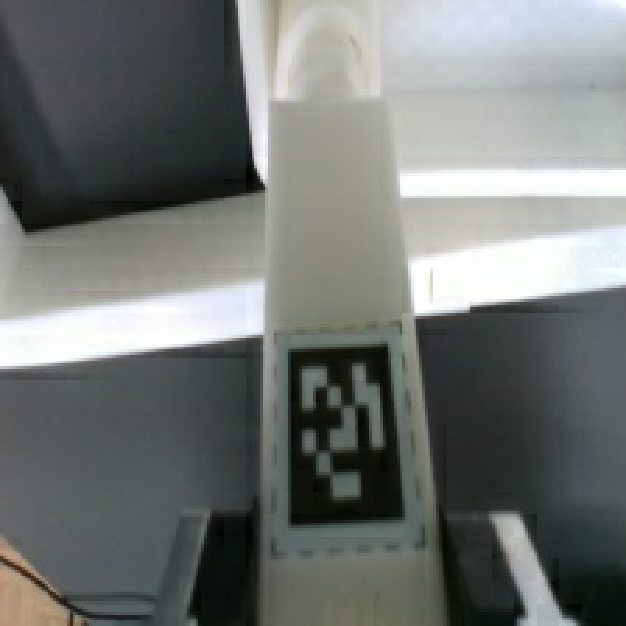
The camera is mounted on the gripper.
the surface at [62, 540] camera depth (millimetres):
376
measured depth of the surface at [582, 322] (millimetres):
232
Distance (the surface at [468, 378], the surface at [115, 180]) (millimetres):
195
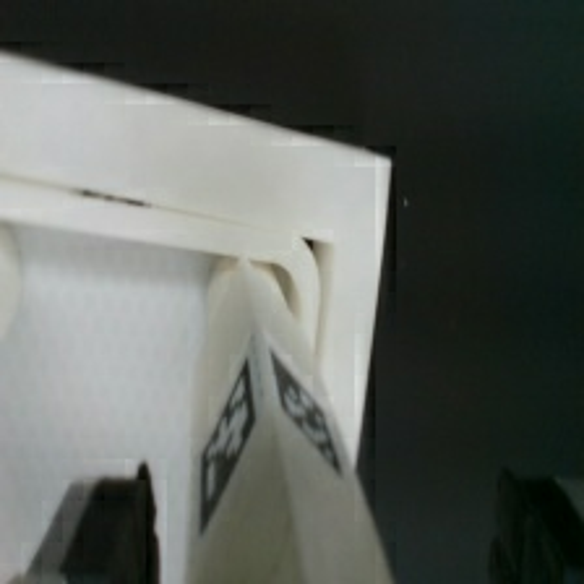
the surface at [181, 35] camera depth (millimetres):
159
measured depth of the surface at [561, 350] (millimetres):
225
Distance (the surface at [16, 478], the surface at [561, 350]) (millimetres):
266
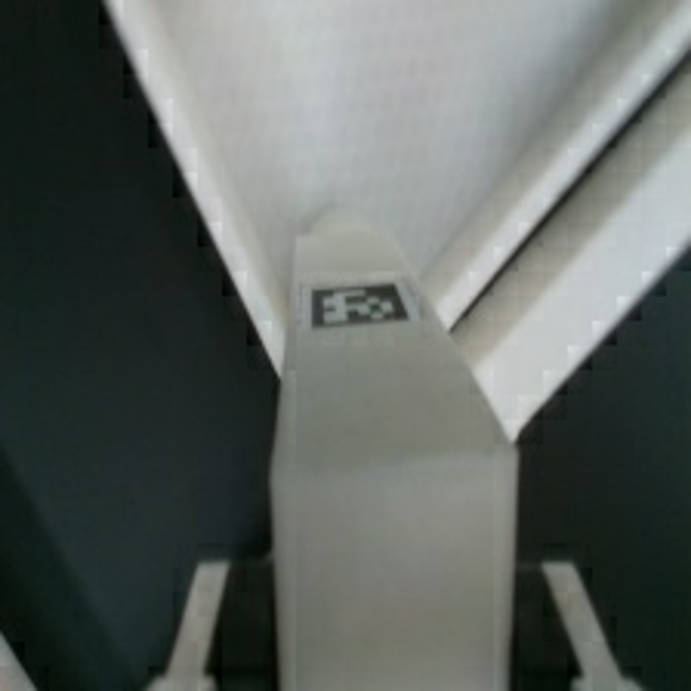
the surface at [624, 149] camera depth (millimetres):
168
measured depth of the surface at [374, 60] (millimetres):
178
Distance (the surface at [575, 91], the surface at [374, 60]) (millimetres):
76
